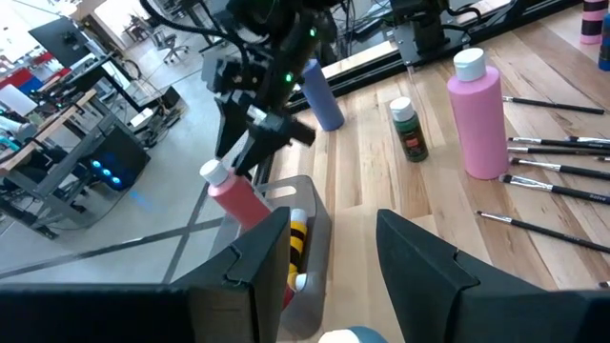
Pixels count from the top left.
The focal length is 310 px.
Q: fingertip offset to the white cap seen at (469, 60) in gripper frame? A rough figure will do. 6 in to the right, 2 in up, 9 in forward.
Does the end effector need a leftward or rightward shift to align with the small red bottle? Left.
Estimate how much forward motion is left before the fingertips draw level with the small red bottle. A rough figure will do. 8 in.
